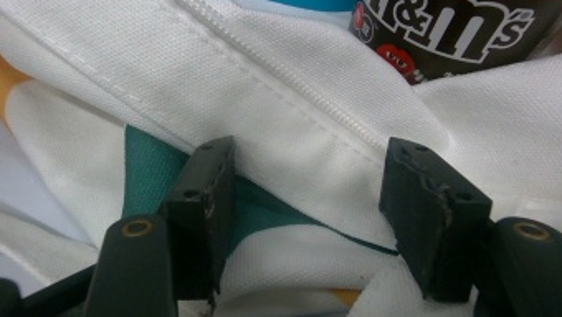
Operator: camera to point (111, 159) distance pls
(in inches) Round it. Write numbers in words.
Robot: Four inches.
Operator: How far is point (541, 111) from where the picture was taken (inches)? Round it. Write numbers in words.
Robot: Four inches.
Operator: How far into the scene is point (261, 185), counting from the camera (inches)? Round it. Write numbers in words.
Robot: Four inches.
